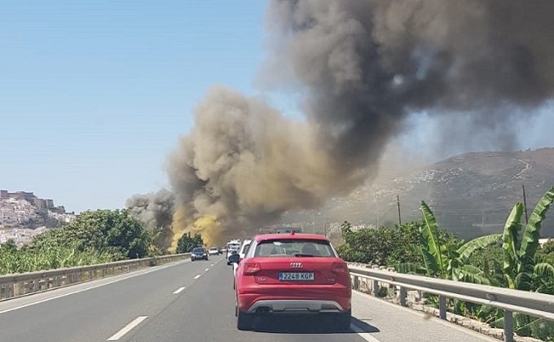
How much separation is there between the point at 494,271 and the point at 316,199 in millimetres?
55079

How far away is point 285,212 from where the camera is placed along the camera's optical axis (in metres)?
76.8

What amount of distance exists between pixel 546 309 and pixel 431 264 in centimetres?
818

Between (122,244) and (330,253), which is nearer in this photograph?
(330,253)

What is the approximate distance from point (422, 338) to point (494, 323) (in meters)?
2.39

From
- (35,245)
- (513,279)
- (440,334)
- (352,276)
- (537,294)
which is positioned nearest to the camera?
(537,294)

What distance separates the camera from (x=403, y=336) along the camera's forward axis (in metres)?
9.72

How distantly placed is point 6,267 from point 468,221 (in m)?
58.8

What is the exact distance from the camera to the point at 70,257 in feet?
103

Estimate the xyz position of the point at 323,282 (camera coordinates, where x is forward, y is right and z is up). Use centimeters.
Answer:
(1022, 70, -171)

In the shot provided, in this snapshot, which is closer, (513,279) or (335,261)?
(335,261)

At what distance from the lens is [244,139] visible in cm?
7812

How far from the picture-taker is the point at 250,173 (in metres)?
72.5

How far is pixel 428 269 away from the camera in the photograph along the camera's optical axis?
16266mm

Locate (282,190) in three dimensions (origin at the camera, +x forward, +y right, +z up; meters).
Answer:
(68.06, 0.54, -2.03)

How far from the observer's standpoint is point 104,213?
51.6 m

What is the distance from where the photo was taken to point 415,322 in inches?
449

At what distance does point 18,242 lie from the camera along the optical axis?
217 feet

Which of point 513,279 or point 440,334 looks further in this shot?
point 513,279

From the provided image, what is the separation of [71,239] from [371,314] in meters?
40.3

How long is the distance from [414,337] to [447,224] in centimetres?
6422

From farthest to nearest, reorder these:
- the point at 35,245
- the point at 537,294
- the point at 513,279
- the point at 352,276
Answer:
1. the point at 35,245
2. the point at 352,276
3. the point at 513,279
4. the point at 537,294

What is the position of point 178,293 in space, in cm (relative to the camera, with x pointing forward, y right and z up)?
(1881, -278, -344)
